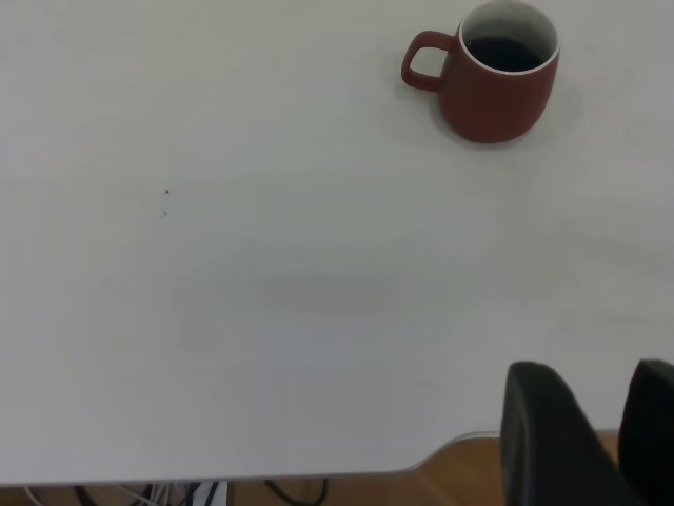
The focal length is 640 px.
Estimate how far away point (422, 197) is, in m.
0.55
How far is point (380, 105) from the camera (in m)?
0.59
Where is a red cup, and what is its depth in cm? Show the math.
Location: (500, 90)
Opposite edges: (456, 30), (540, 114)
Size in the image = √((540 − 456)² + (114 − 30)²) = 119 px
True size ≈ 10.1 cm
Distance = focal length × true size ÷ size in the image = 640 × 10.1 ÷ 119 = 54.3 cm
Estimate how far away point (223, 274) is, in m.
0.52
